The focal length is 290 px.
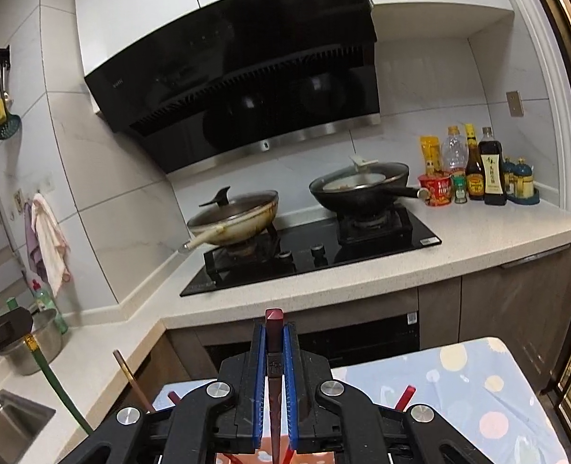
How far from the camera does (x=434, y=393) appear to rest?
0.350m

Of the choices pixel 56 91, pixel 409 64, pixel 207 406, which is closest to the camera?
pixel 207 406

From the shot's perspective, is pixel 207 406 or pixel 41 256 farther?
pixel 41 256

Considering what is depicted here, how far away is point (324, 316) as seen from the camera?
675 millimetres

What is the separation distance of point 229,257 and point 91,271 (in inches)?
18.13

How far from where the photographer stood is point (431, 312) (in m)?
0.647

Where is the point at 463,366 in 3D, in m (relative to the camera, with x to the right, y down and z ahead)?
(0.297, 0.211, 0.375)

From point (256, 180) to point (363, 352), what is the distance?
78.6 centimetres

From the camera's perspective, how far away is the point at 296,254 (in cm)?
88.0

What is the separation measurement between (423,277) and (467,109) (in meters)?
0.868

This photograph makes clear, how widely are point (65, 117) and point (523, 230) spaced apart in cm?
135.7

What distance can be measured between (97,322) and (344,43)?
1138 millimetres

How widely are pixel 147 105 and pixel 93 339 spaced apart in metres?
0.747

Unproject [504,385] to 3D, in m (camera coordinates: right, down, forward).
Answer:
(0.343, 0.224, 0.305)

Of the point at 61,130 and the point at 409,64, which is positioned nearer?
the point at 61,130

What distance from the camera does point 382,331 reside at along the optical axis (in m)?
0.677

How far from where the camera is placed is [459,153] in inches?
37.71

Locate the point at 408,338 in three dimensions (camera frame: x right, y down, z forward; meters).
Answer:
(0.326, 0.270, 0.677)

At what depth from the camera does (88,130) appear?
0.747 m

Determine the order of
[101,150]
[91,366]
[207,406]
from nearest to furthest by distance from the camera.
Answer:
[207,406] < [91,366] < [101,150]

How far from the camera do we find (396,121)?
1048 mm

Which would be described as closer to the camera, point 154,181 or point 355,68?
point 355,68

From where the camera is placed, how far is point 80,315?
780mm
